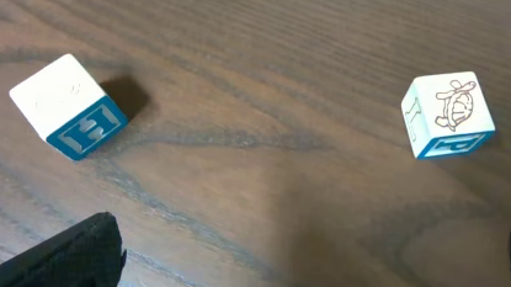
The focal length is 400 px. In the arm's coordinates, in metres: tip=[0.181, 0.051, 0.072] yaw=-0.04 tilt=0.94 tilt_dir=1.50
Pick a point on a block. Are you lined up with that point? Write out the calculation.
Block: pixel (75, 117)
Where the gripper would land if it went straight down: (300, 278)
Offset right in the picture ≈ -0.096 m
Offset up in the picture ≈ 0.057 m
Picture right, in the arm's axes = (cos(yaw), sin(yaw)) = (cos(-0.04), sin(-0.04)) = (0.999, -0.040)
Picture up, in the arm's axes = (-sin(yaw), cos(yaw)) = (0.040, 0.999)
Move = offset right × picture right + offset up × picture up = -0.096 × (0.999, -0.040) + 0.057 × (0.040, 0.999) = (-0.094, 0.061) m
Goal = tip + move = (0.181, 0.051) + (-0.094, 0.061) = (0.087, 0.112) m
Length of the move = √((-0.094)² + 0.061²) = 0.112 m
Lined up (within 0.02 m)? 0.112 ≥ 0.02, so no
